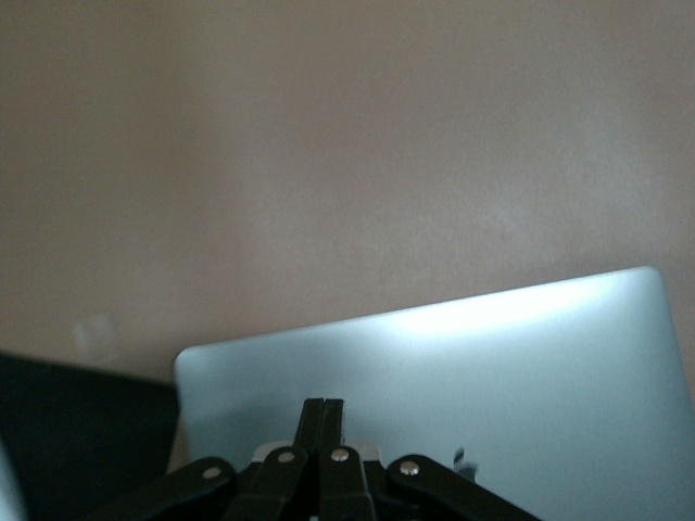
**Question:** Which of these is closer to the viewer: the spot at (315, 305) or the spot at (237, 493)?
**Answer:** spot at (237, 493)

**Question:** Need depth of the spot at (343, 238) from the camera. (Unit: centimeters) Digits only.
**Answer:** 26.5

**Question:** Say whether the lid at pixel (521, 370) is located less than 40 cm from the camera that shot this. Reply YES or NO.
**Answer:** YES

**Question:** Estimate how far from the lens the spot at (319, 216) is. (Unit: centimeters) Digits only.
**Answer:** 26.6

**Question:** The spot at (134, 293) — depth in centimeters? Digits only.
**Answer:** 26.1

